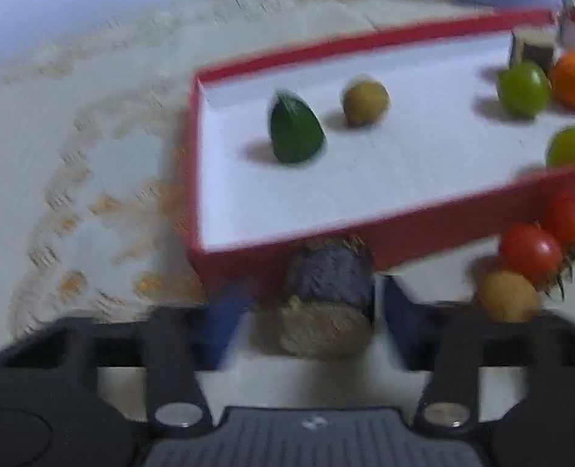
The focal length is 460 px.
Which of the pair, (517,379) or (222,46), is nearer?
(517,379)

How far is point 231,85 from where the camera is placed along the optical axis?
1.020ft

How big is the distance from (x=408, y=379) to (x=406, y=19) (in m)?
0.377

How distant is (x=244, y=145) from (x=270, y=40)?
192mm

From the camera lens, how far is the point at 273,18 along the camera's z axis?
1.554ft

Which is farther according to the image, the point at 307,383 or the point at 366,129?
the point at 366,129

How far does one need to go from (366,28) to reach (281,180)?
0.812 ft

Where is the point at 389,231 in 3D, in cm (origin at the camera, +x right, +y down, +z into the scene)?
(3.9, 0.0, 17.2)

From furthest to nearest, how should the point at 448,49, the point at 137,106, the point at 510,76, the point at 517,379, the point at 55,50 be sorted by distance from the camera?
the point at 55,50 > the point at 137,106 > the point at 448,49 > the point at 510,76 > the point at 517,379

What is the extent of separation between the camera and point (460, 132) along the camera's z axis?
25.1 centimetres

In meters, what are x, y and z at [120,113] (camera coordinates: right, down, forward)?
(-0.142, -0.097, 0.355)

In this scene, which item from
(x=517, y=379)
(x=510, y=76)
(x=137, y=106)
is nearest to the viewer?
(x=517, y=379)

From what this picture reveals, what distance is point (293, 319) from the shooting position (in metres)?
0.153

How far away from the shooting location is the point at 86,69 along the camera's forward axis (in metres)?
0.466

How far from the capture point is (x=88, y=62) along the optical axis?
1.586 feet

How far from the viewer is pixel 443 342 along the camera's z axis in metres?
0.085

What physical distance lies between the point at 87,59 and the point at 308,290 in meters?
0.484

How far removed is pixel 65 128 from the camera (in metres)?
0.357

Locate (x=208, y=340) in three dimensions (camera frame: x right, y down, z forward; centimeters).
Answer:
(-1.7, 2.4, 9.8)

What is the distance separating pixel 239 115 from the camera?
1.013 ft

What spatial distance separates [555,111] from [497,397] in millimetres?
206

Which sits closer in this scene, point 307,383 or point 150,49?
point 307,383

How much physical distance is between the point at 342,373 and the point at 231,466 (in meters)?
0.109
